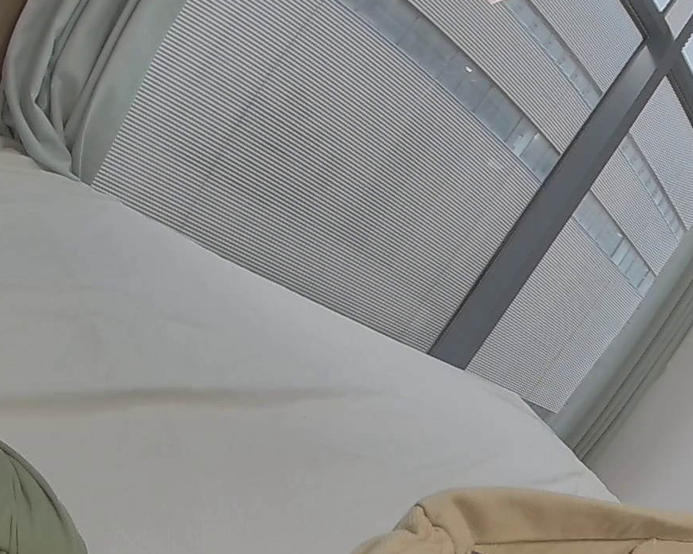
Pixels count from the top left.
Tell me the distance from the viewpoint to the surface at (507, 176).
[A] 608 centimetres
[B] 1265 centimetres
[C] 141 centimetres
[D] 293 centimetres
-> C
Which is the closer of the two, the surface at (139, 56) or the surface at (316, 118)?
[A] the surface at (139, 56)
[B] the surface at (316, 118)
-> A
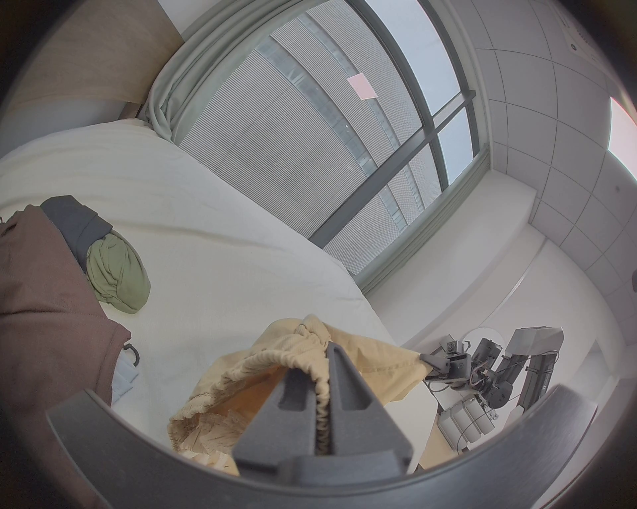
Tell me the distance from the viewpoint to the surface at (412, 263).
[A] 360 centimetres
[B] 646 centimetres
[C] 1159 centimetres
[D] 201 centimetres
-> D
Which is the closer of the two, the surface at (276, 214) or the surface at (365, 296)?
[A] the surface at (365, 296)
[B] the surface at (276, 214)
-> B
